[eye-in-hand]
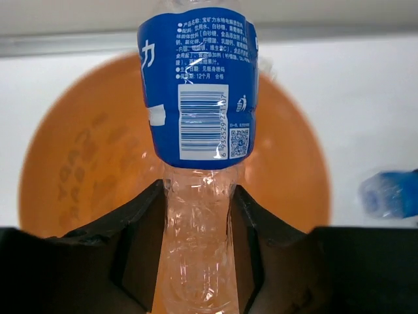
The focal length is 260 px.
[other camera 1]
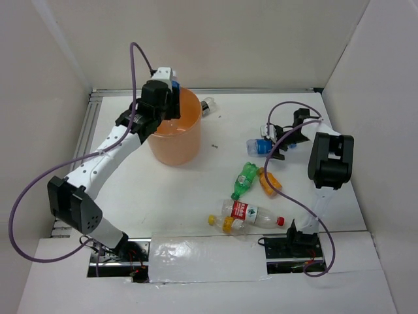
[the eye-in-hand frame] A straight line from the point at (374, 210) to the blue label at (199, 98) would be 45 cm long.
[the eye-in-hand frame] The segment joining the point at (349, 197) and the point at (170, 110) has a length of 45 cm.
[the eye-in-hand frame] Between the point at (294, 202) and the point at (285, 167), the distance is 3 cm.
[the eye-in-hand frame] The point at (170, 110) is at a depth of 11 cm.
